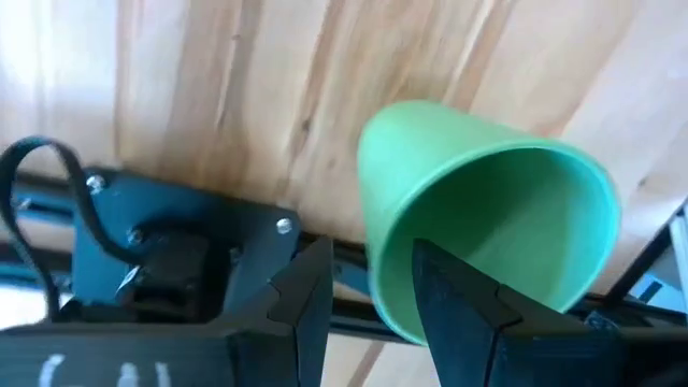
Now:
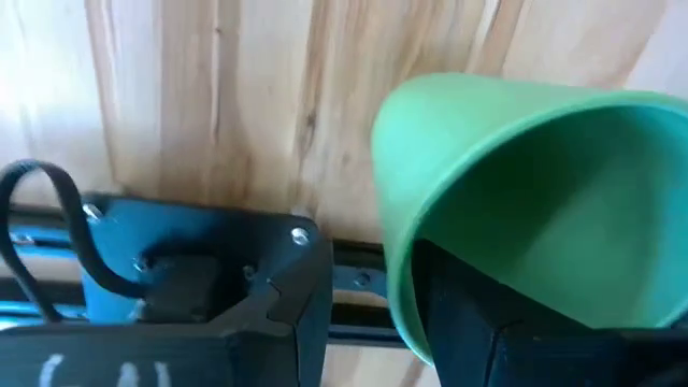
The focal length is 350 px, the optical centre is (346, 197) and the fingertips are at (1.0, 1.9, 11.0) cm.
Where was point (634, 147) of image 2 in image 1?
[555, 182]
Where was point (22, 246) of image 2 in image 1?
[20, 209]
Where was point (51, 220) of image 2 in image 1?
[53, 189]
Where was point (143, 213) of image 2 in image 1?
[142, 190]
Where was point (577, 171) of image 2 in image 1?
[516, 195]
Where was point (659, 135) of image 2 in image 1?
[571, 175]
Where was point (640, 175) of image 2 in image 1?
[558, 205]
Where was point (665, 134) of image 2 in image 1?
[575, 175]
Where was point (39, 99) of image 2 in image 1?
[57, 73]
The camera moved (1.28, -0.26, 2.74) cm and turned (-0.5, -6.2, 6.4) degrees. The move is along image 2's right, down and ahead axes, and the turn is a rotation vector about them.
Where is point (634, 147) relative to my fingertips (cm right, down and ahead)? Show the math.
In image 1: (555, 182)
Lens distortion: small, but the point shifts too little to triangulate reliably
Depth by eye ≈ 10.1 cm
Right of the camera ≈ 8.5 cm
Down from the camera ≈ -1.5 cm
Offset = (right, down, depth) - fingertips = (8.5, -1.5, 10.1) - (1.0, 1.9, 11.0) = (7.5, -3.4, -0.9) cm
If I closed now, would that point be between the fingertips? no
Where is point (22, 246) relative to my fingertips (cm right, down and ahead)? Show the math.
In image 1: (20, 209)
Lens distortion: small
Without the rotation = (20, 209) rotated by (0.5, 6.2, -6.4) degrees = (87, 236)
Shift in x = 87 - 22 = 65 px
Pixels from centre = 87 - 346 = -259 px
Depth = (focal length × move right - pixels from centre × move ahead) / shift = (350 × 1.28 - (-259) × 2.74) / 65 = (448 - (-709.66)) / 65 = 1157.66 / 65 = 17.8 cm
Right of the camera ≈ -16.8 cm
Down from the camera ≈ 2.5 cm
Offset = (right, down, depth) - fingertips = (-16.8, 2.5, 17.8) - (1.0, 1.9, 11.0) = (-17.8, 0.6, 6.8) cm
If I closed now, would that point be between the fingertips? no
